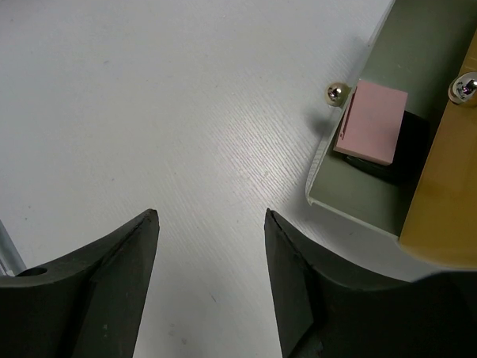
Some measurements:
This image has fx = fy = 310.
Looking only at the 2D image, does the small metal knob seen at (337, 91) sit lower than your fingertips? no
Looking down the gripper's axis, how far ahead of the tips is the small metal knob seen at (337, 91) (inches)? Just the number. 6.3
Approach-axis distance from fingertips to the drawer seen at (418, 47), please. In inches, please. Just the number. 7.6
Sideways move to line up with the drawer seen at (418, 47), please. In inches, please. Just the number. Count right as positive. +7.2
